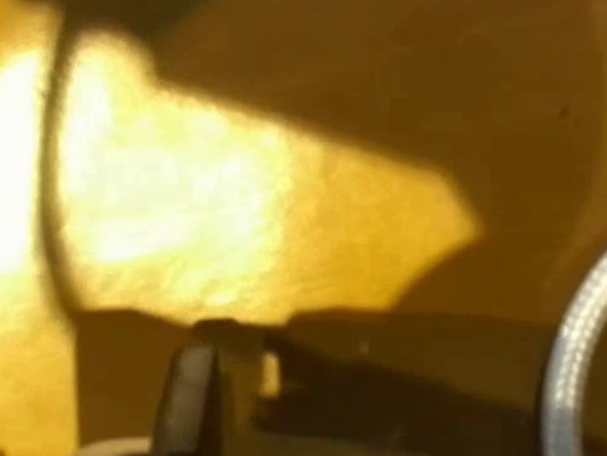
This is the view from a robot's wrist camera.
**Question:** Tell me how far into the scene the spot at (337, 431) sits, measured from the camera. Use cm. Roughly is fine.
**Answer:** 17 cm

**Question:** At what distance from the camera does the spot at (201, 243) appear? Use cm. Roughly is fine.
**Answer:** 17 cm

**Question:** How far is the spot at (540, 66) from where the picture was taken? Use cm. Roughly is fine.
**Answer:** 16 cm

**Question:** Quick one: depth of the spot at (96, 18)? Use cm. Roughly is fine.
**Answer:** 17 cm

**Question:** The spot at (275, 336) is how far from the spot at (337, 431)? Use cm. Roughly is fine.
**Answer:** 2 cm

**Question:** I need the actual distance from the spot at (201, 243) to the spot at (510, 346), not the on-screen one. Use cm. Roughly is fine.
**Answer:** 6 cm

